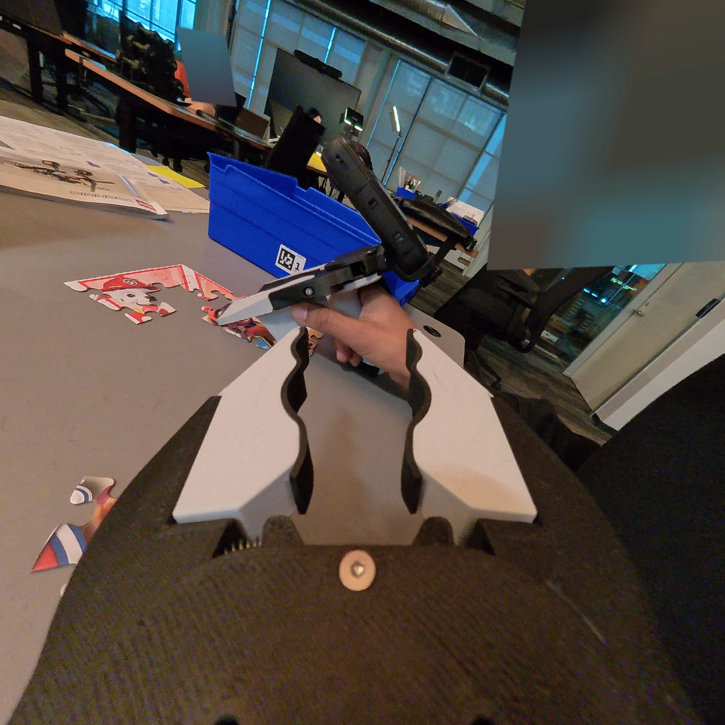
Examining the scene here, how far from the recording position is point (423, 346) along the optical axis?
11.8 centimetres

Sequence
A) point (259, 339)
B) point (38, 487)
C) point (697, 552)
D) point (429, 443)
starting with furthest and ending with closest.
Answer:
point (259, 339)
point (697, 552)
point (38, 487)
point (429, 443)

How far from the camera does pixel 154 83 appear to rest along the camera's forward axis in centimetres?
184.6

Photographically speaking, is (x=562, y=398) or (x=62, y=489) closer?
(x=62, y=489)

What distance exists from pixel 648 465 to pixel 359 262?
0.245 m

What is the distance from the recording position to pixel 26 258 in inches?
9.55

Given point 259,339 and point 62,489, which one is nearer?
point 62,489

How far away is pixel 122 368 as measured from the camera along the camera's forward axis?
19.9cm

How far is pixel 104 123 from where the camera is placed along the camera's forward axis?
350.8 centimetres

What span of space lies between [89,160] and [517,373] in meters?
3.038

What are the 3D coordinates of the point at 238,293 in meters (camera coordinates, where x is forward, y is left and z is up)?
(0.344, 0.140, 0.079)

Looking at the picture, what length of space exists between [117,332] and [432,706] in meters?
0.270

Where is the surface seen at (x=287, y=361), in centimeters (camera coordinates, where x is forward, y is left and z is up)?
(10.9, 2.7, 0.0)

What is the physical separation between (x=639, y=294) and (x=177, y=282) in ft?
13.283

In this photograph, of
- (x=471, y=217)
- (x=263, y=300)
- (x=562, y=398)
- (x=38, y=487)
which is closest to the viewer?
(x=38, y=487)

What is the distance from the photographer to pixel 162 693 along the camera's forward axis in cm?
3.8

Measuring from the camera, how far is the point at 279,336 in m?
0.277

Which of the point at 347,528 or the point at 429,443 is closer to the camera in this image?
the point at 429,443

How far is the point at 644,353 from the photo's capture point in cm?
263.9

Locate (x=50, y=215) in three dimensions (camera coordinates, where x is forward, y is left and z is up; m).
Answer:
(0.306, 0.314, 0.148)

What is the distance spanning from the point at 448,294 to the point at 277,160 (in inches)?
106.16

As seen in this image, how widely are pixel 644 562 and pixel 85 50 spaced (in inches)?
187.71

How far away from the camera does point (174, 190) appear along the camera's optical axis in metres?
0.537
